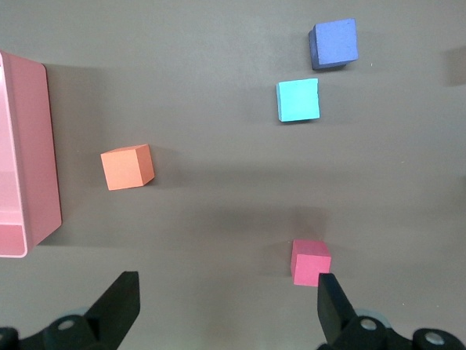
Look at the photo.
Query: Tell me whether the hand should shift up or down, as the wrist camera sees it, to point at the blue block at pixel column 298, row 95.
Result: up
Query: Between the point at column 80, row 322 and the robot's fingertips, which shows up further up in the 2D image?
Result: the robot's fingertips
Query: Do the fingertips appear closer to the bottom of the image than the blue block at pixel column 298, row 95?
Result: yes
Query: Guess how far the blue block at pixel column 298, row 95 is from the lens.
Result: ~46 cm
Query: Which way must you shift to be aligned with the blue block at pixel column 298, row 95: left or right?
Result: right
